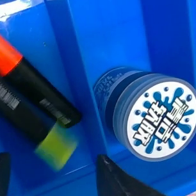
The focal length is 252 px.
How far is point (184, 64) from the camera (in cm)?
19.7
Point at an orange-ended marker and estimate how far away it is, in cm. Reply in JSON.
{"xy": [15, 70], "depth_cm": 19.3}
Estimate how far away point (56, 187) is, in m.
0.247
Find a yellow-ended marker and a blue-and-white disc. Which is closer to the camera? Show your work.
Yellow-ended marker: at (52, 145), depth ≈ 21.4 cm
Blue-and-white disc: at (162, 118), depth ≈ 18.0 cm
Depths: 18.0 < 21.4
Closer: blue-and-white disc
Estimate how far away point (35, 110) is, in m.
0.219
